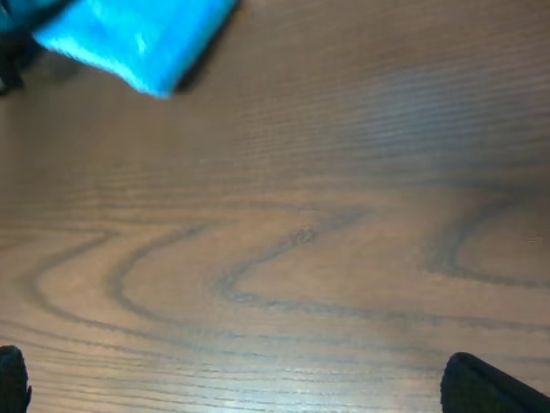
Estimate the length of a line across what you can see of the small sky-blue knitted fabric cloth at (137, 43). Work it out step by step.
True size ≈ 13.4 cm
Endpoints: (39, 43), (208, 43)
Apparent size = 208 − 39 = 169 px
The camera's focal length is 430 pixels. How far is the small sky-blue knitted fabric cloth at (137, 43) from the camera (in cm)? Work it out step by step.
Depth = focal length × true size ÷ apparent size = 430 × 13.4 ÷ 169 = 34.1 cm
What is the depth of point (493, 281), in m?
0.23
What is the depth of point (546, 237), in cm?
22.7
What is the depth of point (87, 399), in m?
0.33
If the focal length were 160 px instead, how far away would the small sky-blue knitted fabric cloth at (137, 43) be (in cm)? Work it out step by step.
Depth = focal length × true size ÷ apparent size = 160 × 13.4 ÷ 169 = 12.7 cm
